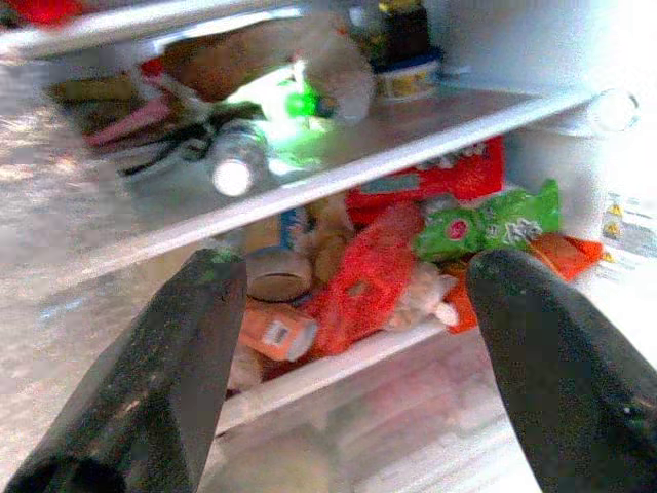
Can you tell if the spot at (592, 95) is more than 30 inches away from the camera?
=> no
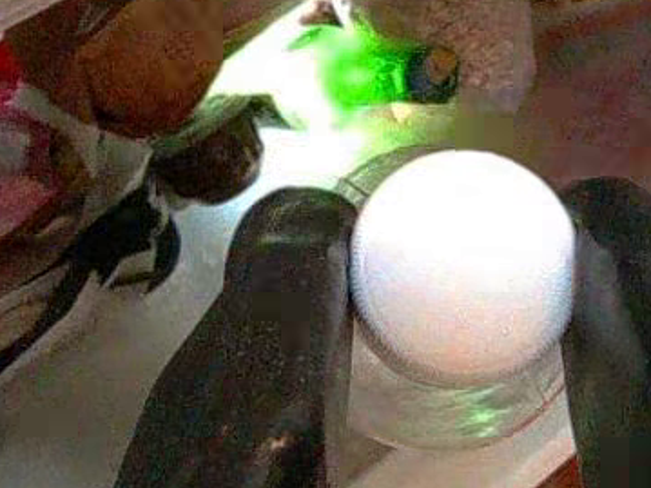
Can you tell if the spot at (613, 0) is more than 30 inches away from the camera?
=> no
